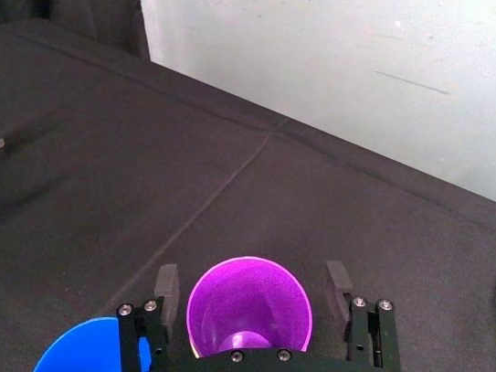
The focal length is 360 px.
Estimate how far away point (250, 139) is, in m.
0.423
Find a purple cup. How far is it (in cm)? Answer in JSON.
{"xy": [248, 302], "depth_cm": 22.3}
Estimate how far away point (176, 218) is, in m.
0.343
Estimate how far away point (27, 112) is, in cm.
47.1
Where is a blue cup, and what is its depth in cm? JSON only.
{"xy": [88, 348], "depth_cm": 20.0}
